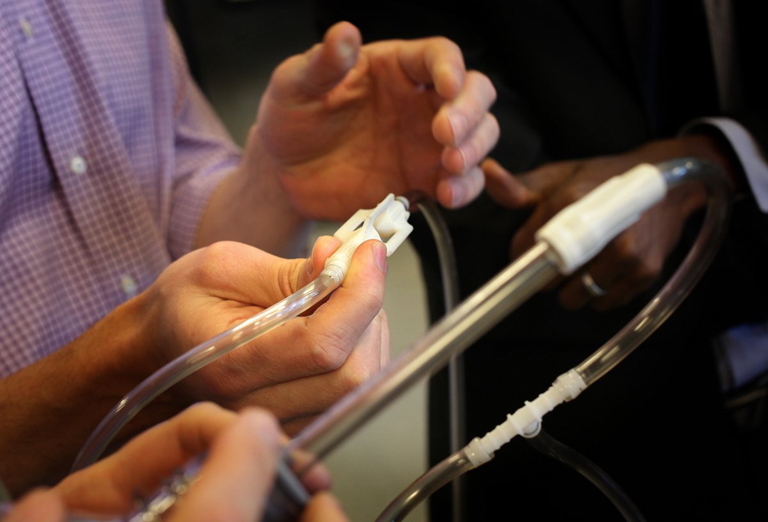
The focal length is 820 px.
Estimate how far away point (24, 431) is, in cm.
45.1
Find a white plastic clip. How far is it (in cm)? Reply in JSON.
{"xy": [372, 228], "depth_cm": 45.6}
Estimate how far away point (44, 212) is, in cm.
60.4
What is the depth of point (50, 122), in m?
0.60
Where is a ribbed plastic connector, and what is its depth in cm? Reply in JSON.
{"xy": [525, 417], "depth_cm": 40.9}
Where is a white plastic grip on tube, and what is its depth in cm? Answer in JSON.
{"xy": [602, 216], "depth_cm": 33.7}
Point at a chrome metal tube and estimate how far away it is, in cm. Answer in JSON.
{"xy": [431, 349], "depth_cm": 32.8}
